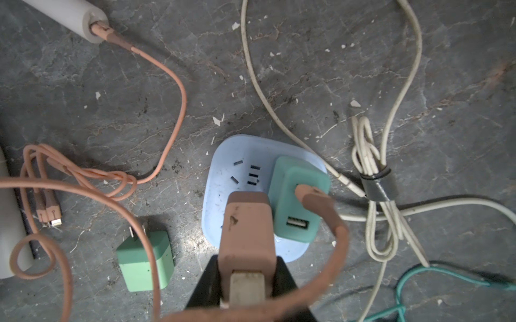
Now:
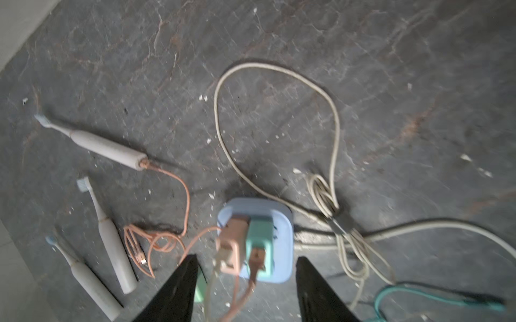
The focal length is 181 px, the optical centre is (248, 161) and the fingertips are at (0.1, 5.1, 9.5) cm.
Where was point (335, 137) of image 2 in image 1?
[413, 65]
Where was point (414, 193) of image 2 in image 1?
[476, 155]
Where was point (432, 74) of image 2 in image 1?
out of view
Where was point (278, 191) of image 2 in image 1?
[321, 129]
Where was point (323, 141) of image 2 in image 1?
[399, 68]
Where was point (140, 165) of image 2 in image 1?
[94, 30]
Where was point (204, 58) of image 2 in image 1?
out of view
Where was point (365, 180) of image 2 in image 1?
[431, 130]
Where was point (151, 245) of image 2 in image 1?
[83, 188]
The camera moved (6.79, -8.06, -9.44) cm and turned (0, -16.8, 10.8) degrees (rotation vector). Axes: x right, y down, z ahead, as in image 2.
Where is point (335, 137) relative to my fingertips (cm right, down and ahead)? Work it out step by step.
Match in image 1: (413, 65)
Lens distortion: small
Corrected for the turn = (413, 65) rotated by (0, 16.8, -10.8) degrees = (515, -22)
Disparity in x = 515 − 335 = 180 px
Pixels from centre = 515 − 248 = 267 px
Depth = (focal length × move right − pixels from centre × move ahead) ÷ disparity = (181 × 6.79 − 267 × (-9.44)) ÷ 180 = (1228.99 − (-2520.48)) ÷ 180 = 3749.47 ÷ 180 = 20.8 cm
Right of the camera ≈ 10.1 cm
Down from the camera ≈ -2.6 cm
Offset = (right, down, depth) − fingertips = (10.1, -2.6, 20.8) − (0.1, 5.1, 9.5) = (10.0, -7.7, 11.3) cm
Between the fingers? no
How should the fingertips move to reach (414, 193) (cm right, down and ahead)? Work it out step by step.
Match in image 1: (476, 155)
Lens distortion: small
Corrected for the turn = (476, 155) rotated by (0, 16.8, -10.8) degrees = (693, 72)
Disparity in x = 693 − 414 = 279 px
Pixels from centre = 693 − 248 = 445 px
Depth = (focal length × move right − pixels from centre × move ahead) ÷ disparity = (181 × 6.79 − 445 × (-9.44)) ÷ 279 = (1228.99 − (-4200.8)) ÷ 279 = 5429.79 ÷ 279 = 19.5 cm
Right of the camera ≈ 18.0 cm
Down from the camera ≈ 3.2 cm
Offset = (right, down, depth) − fingertips = (18.0, 3.2, 19.5) − (0.1, 5.1, 9.5) = (17.9, -1.9, 10.0) cm
Between the fingers? no
